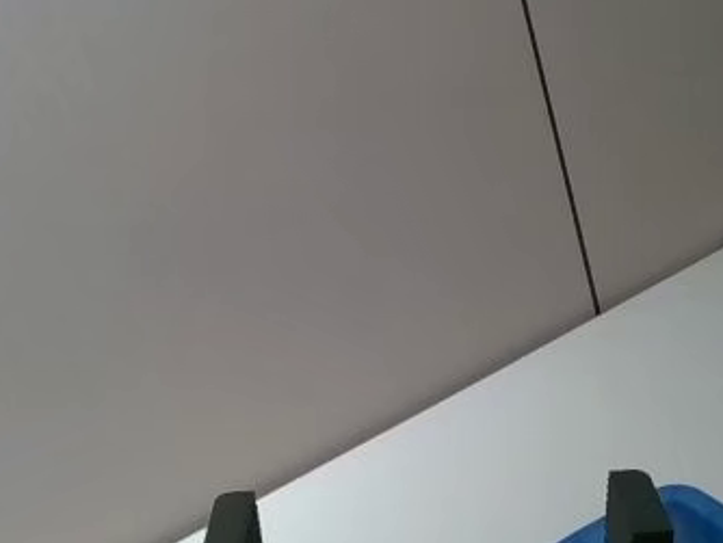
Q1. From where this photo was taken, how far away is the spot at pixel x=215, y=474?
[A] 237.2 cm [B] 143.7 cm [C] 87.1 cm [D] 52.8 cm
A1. D

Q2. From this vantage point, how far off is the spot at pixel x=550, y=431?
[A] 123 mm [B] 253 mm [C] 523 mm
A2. C

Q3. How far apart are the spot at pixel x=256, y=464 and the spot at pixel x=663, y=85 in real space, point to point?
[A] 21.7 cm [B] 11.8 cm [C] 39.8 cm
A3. C

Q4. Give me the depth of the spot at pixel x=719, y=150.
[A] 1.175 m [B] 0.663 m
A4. B

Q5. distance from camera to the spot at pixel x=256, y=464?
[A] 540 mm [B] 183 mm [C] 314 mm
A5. A

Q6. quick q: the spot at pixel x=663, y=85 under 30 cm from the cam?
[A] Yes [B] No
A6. B

